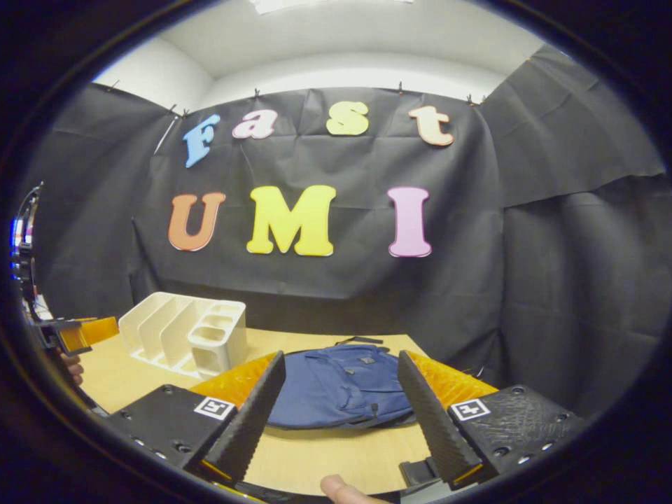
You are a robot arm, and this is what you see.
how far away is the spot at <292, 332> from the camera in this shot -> ~86.8 cm.
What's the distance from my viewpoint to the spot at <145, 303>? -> ~54.5 cm.
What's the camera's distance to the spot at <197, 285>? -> ~88.8 cm.
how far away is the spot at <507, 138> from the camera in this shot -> ~64.6 cm.
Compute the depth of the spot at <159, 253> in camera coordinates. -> ~91.1 cm.
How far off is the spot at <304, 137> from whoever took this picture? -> ~93.5 cm.
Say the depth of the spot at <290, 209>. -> ~90.2 cm.
